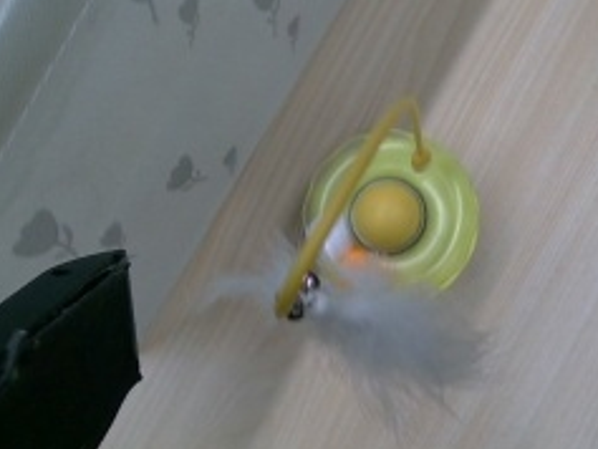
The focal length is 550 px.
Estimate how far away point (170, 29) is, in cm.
19.9
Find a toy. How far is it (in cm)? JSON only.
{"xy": [392, 210], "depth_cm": 27.3}
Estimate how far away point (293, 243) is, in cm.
32.3
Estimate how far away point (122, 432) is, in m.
0.325
